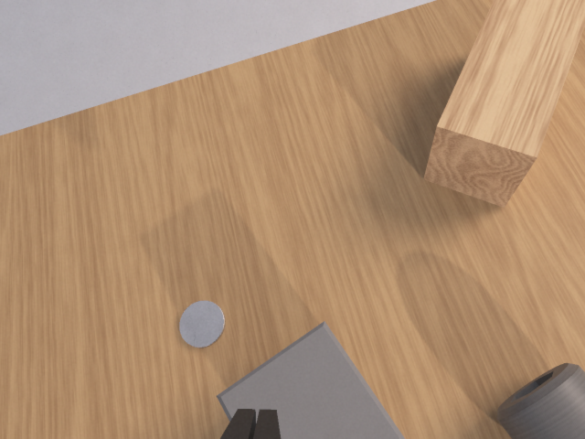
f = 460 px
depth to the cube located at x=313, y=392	13.6 centimetres
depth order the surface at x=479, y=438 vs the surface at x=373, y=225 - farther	the surface at x=373, y=225
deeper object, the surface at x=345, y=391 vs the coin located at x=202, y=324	the coin located at x=202, y=324
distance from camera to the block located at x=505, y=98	16.6 centimetres
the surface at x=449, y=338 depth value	17.5 centimetres
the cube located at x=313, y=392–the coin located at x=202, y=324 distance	6.8 centimetres
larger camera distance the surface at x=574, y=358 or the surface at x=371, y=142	the surface at x=371, y=142
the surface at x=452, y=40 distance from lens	22.9 centimetres
